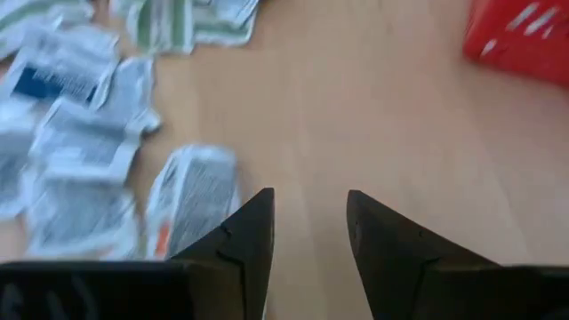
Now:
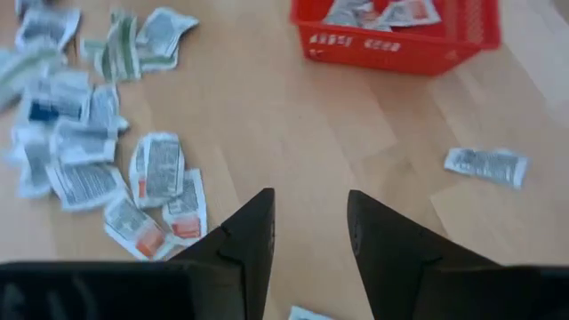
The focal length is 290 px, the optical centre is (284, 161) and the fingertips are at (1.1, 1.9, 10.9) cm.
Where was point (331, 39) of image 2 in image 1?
[537, 22]
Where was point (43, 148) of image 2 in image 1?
[25, 141]
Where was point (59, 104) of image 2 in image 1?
[64, 75]
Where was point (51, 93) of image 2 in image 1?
[55, 57]
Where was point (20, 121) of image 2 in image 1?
[3, 93]
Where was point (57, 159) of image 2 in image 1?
[39, 165]
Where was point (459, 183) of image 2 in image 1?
out of view
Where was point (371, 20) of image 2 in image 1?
out of view
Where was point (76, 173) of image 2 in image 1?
[64, 194]
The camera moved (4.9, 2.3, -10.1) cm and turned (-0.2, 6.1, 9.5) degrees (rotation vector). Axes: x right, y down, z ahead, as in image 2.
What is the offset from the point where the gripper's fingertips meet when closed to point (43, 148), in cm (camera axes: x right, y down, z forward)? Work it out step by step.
Match in image 1: (25, 141)
Lens distortion: small
Without the rotation = (25, 141) rotated by (0.2, -6.1, -9.5) degrees = (-36, 188)
Disparity in x = -36 - 43 = -79 px
Pixels from centre = -36 - 284 = -320 px
Depth = (focal length · move right - pixels from centre · move ahead) / disparity = (290 · 4.9 - (-320) · (-10.1)) / (-79) = (1421 - 3232) / (-79) = -1811 / (-79) = 22.9 cm
Right of the camera ≈ -19.4 cm
Down from the camera ≈ -1.1 cm
Offset = (right, down, depth) - fingertips = (-19.4, -1.1, 22.9) - (1.1, 1.9, 10.9) = (-20.5, -3.0, 12.0) cm
If I closed now, would that point be between the fingertips? no
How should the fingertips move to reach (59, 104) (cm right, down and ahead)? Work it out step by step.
Match in image 1: (64, 75)
Lens distortion: small
Without the rotation = (64, 75) rotated by (0.2, -6.1, -9.5) degrees = (-2, 109)
Disparity in x = -2 - 59 = -61 px
Pixels from centre = -2 - 284 = -286 px
Depth = (focal length · move right - pixels from centre · move ahead) / disparity = (290 · 4.9 - (-286) · (-10.1)) / (-61) = (1421 - 2888.6) / (-61) = -1467.6 / (-61) = 24.1 cm
Right of the camera ≈ -19.0 cm
Down from the camera ≈ -4.9 cm
Offset = (right, down, depth) - fingertips = (-19.0, -4.9, 24.1) - (1.1, 1.9, 10.9) = (-20.1, -6.8, 13.2) cm
If I closed now, would that point be between the fingertips? no
